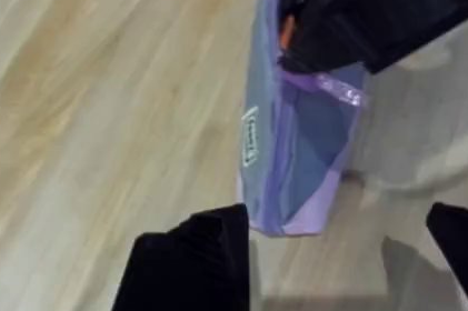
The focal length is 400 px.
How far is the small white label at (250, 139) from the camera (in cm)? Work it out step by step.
Actual span ~ 4.1 cm
Opposite edges: (250, 109), (250, 164)
Span in pixels = 164 - 109 = 55 px
Distance = focal length * actual span / span in pixels = 400 * 4.1 / 55 = 29.8 cm
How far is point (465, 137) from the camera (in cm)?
32.8
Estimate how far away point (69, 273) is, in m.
0.331
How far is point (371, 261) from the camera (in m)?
0.307
